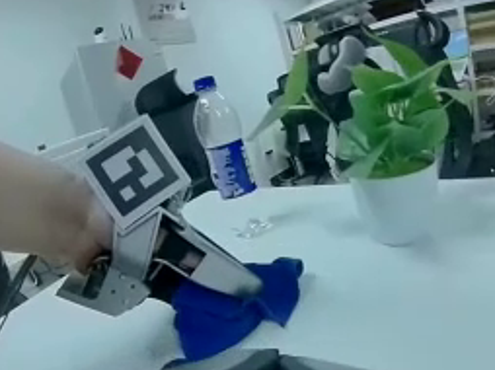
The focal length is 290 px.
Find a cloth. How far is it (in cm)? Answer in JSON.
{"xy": [213, 322], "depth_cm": 24.4}
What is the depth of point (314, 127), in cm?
259.5
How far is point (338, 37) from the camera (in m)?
1.32
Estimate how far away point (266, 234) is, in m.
0.42
